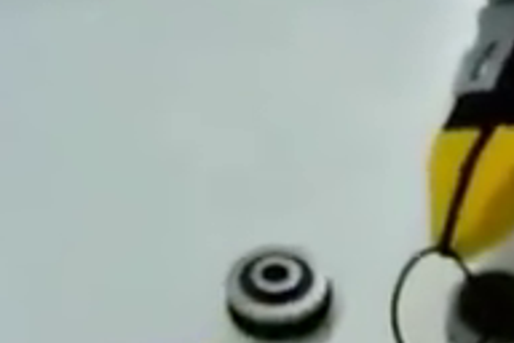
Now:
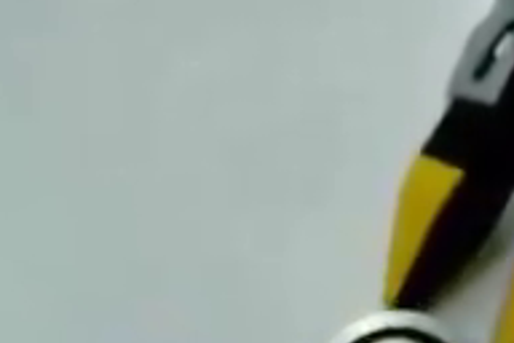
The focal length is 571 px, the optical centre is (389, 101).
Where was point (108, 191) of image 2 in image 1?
[114, 168]
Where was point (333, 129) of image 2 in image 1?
[272, 140]
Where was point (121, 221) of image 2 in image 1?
[123, 187]
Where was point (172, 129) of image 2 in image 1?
[162, 131]
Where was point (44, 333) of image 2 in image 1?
[66, 250]
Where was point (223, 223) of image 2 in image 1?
[191, 193]
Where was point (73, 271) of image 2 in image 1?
[88, 215]
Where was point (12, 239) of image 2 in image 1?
[44, 194]
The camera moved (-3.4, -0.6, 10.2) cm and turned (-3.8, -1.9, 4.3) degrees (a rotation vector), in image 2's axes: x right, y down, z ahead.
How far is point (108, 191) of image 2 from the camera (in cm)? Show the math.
Same point in image 1: (114, 168)
Lens distortion: too large to triangulate
Depth ≈ 20.4 cm
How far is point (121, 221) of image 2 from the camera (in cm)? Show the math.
Same point in image 1: (123, 187)
Lens distortion: too large to triangulate
Depth ≈ 19.0 cm
